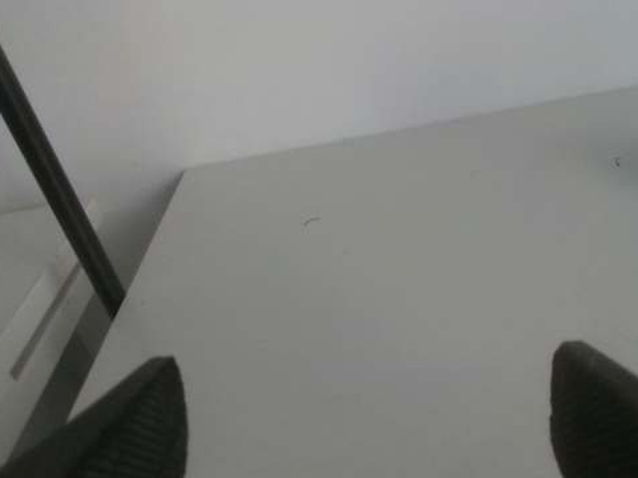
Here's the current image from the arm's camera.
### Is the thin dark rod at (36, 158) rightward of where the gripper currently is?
no

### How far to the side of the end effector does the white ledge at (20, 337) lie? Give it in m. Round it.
Around 0.26 m left.

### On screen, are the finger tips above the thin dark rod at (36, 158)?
No.

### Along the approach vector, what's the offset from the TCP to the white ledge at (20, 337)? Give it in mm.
314 mm.

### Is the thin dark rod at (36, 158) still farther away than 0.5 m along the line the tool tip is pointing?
no

